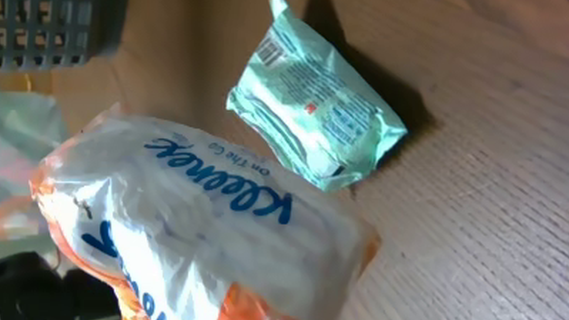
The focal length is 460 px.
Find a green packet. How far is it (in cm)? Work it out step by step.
Pixel: (301, 97)
Opposite edges: (266, 140), (345, 62)
Size in the image = √((345 - 266)² + (140 - 62)²) = 111 px
Actual size ≈ 6.1 cm
Depth = focal length · actual size / size in the image = 460 · 6.1 / 111 = 25.3 cm
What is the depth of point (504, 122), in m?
0.19
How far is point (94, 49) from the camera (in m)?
0.58
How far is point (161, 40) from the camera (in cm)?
48.0
